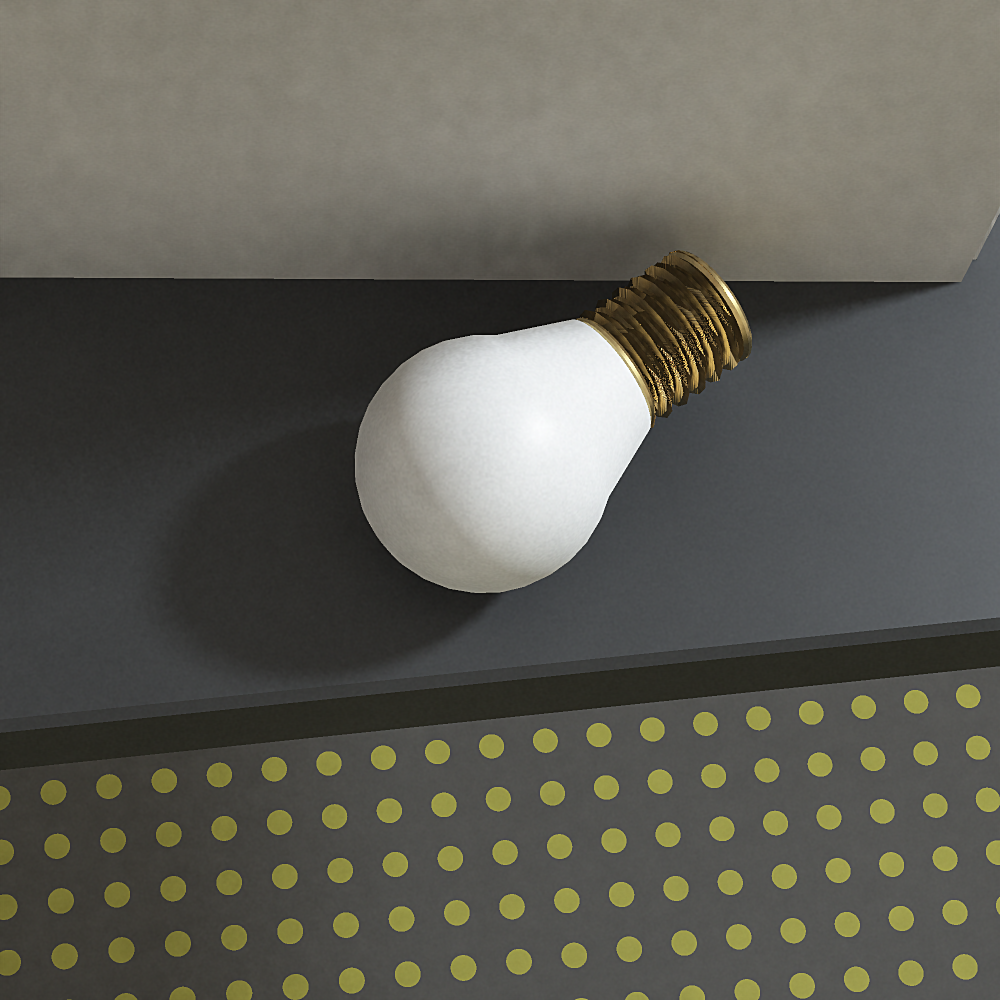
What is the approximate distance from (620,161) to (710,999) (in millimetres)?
930

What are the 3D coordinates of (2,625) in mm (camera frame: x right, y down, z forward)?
(-95, 24, 512)

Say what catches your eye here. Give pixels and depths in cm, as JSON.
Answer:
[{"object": "bulb", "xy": [536, 426], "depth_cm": 48.2}]

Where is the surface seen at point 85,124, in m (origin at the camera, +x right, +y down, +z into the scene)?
(-0.074, -0.067, 0.479)

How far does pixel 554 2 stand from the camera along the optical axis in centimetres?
44.4

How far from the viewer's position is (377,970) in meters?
1.362

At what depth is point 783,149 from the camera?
1.621ft

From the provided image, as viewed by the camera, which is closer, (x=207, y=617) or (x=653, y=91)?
(x=653, y=91)

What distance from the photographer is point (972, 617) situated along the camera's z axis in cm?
52.4

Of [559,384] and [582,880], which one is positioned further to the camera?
[582,880]

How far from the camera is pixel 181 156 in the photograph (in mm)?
491

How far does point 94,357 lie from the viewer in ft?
1.746

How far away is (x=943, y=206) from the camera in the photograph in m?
0.517

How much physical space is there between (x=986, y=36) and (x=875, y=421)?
0.335 feet

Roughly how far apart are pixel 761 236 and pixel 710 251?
0.037ft

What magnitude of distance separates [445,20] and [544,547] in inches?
3.88

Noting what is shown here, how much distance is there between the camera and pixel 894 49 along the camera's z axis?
461 mm

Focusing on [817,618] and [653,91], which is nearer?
[653,91]
